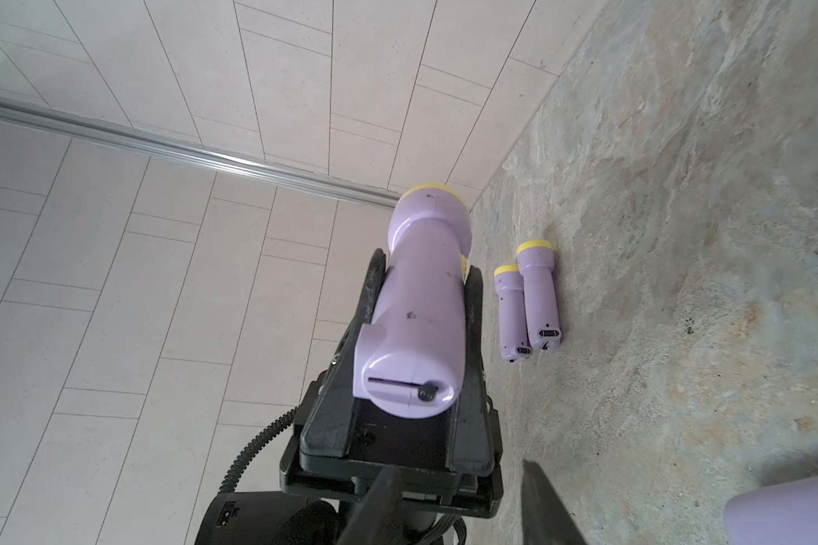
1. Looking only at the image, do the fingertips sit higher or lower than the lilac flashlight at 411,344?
lower
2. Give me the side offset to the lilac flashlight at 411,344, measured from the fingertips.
left by 0.7 inches
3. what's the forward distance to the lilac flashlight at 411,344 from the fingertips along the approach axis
1.9 inches
